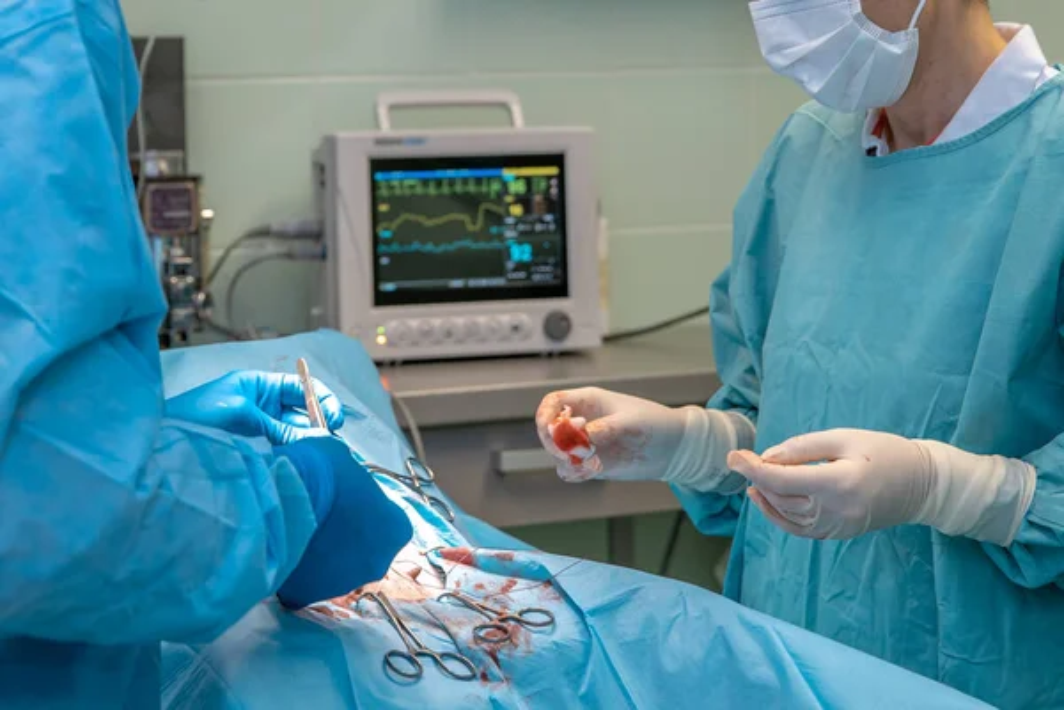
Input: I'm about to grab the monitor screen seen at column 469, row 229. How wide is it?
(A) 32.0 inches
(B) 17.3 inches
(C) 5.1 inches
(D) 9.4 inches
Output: D
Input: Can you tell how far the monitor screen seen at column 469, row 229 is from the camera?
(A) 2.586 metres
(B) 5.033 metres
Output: A
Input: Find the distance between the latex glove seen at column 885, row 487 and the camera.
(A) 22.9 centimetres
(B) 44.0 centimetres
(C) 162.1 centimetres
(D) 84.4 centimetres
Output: C
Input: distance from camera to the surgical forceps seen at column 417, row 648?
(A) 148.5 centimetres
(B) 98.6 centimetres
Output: A
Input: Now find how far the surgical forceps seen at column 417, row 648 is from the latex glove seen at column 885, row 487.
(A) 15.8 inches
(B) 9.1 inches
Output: A
